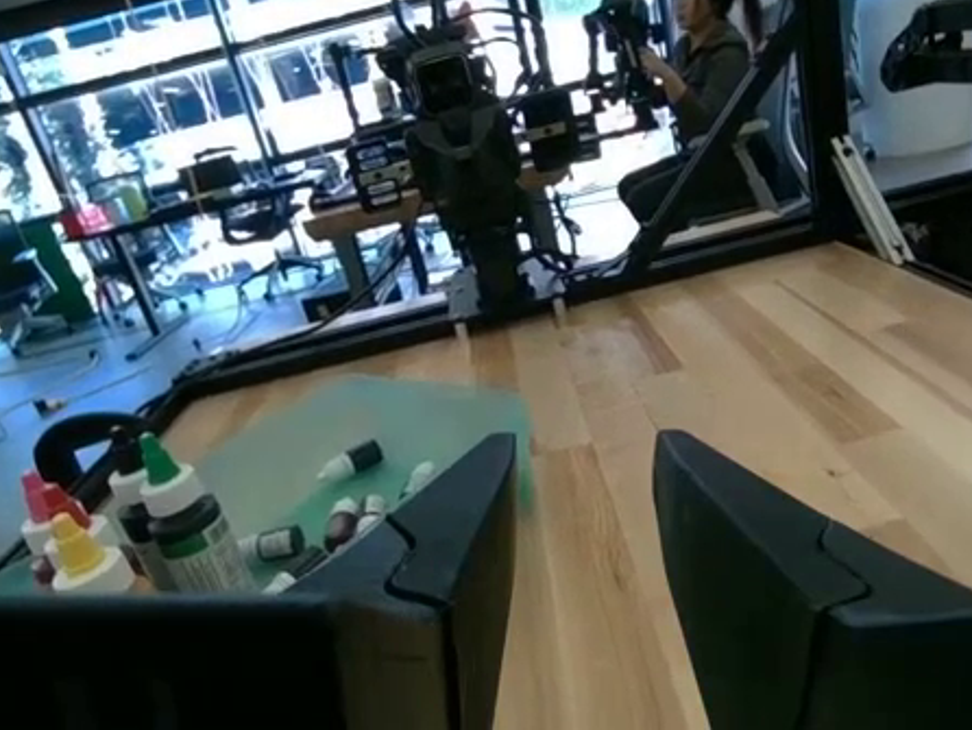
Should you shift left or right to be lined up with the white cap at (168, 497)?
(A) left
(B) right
A
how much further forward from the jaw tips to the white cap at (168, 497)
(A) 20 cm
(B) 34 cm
A
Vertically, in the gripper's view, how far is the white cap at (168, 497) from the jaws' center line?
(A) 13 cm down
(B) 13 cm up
A
